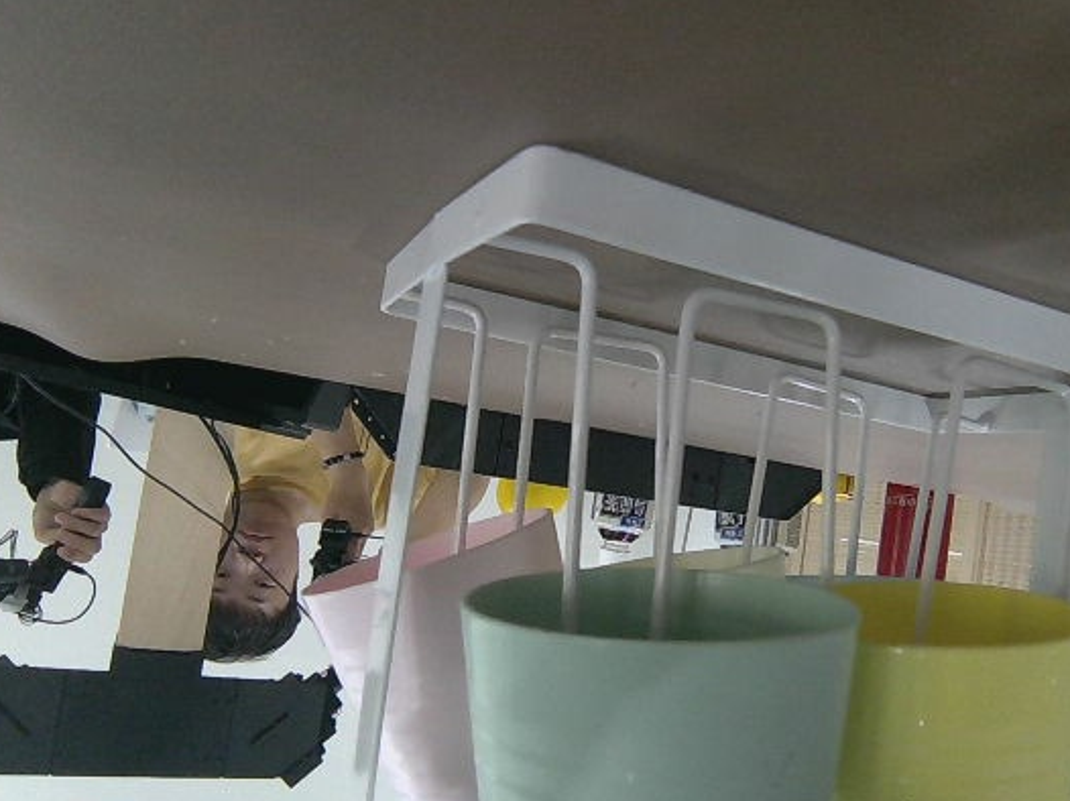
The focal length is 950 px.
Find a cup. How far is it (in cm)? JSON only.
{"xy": [656, 775], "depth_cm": 14.9}
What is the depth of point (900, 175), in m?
0.164
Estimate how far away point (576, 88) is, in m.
0.147
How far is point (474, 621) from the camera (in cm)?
16.7
